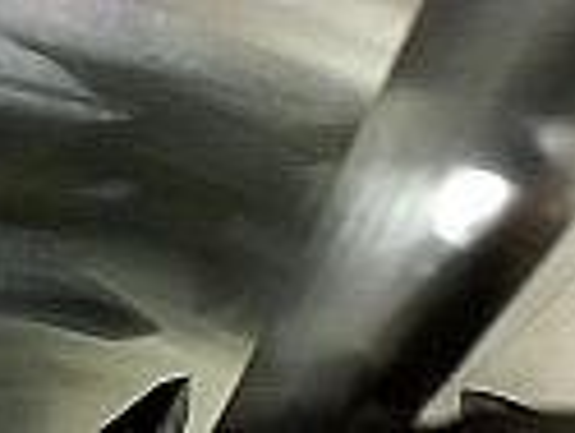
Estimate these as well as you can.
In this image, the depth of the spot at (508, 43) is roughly 67 mm.
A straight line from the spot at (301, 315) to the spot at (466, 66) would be 53 mm long.
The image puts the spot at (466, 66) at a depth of 69 mm.
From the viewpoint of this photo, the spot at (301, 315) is 84 mm away.
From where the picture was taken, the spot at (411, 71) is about 73 mm away.
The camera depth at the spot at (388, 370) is 82 mm.
